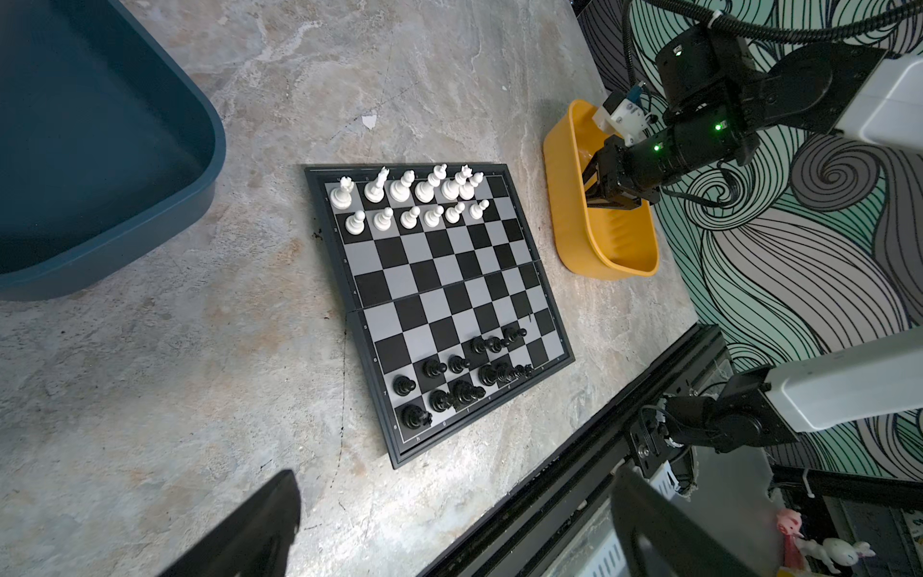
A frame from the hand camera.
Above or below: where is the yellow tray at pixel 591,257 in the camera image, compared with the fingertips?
above
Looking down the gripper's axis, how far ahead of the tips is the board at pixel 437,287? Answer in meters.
0.230
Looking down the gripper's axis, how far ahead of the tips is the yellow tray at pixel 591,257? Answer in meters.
0.329
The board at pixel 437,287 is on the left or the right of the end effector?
left
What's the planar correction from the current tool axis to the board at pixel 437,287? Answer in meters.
0.013 left; 0.049 down
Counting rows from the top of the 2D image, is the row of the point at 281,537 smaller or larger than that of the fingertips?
larger
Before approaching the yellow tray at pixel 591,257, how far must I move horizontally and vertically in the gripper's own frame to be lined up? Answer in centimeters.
18.1 right; 5.7 down
